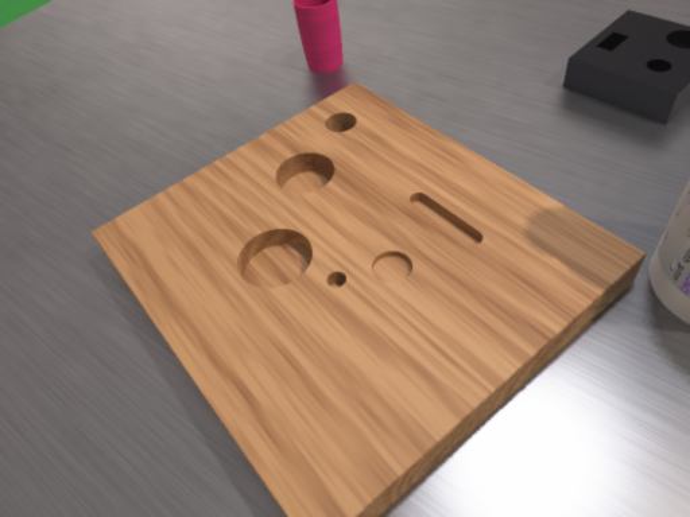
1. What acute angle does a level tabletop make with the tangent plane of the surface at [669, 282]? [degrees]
89
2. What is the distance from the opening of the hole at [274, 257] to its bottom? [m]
0.012
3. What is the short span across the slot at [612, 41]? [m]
0.011
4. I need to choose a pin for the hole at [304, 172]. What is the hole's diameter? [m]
0.035
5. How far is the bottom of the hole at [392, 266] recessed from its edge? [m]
0.004
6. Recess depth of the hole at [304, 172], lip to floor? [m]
0.014
